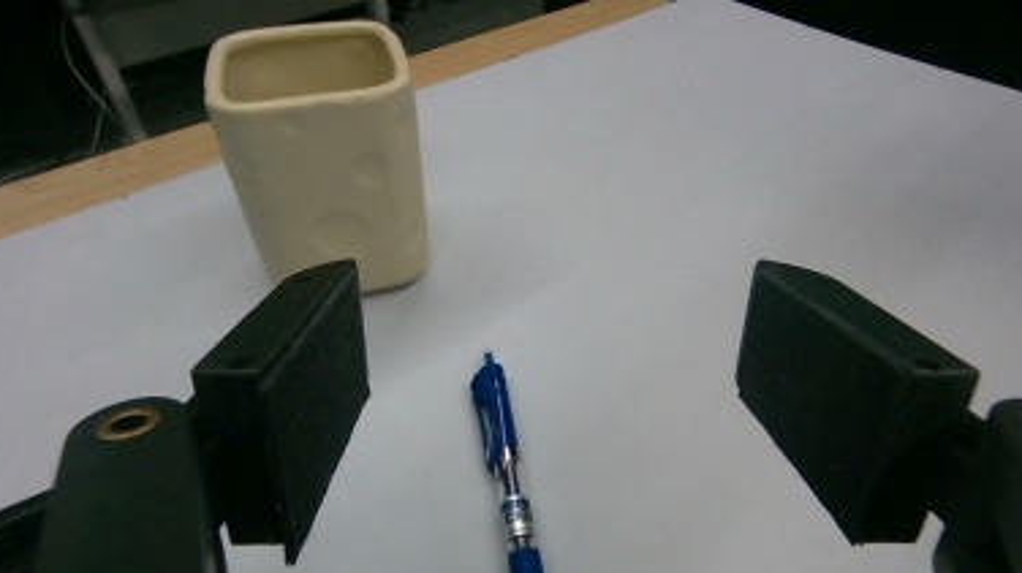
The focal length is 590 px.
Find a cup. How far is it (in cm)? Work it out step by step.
Position in the image: (311, 107)
Endpoints: (229, 169), (418, 148)
Apparent span = √((418 - 229)² + (169 - 148)²) = 190 px
True span ≈ 7.9 cm
Distance from the camera = focal length × true span / apparent span = 590 × 7.9 / 190 = 24.5 cm
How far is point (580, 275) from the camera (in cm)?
32.4
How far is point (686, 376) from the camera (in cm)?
27.6
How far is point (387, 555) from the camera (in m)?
0.217
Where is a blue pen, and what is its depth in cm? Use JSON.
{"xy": [487, 386], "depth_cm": 25.8}
